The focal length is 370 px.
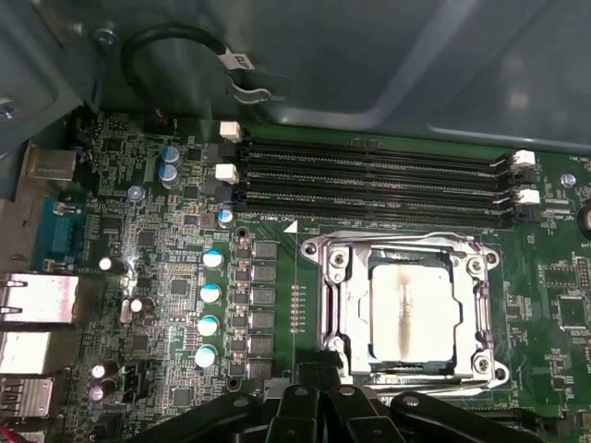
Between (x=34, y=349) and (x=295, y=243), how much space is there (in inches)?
4.34

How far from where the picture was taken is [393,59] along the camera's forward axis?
0.144 meters

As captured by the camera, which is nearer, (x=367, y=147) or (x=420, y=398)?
(x=420, y=398)

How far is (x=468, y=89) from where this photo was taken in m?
0.157

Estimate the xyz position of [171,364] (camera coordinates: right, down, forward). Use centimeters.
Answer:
(-5.4, 6.0, 15.8)

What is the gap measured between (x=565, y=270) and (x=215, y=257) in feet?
0.605

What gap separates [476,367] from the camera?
170 mm

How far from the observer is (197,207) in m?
0.173

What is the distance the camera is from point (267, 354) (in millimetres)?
163

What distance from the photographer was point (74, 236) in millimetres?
160

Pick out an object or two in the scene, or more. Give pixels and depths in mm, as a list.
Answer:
- motherboard (158, 278): 165 mm

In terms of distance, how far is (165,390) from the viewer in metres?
0.156

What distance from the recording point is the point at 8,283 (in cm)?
12.7

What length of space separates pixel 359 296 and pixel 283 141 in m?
0.084

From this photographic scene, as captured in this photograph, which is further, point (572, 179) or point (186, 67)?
point (572, 179)

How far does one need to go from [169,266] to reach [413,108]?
136 millimetres

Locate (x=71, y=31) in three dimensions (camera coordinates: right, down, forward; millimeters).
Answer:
(-70, -60, 112)

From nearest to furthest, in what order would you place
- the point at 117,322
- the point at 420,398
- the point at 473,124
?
the point at 420,398 < the point at 117,322 < the point at 473,124
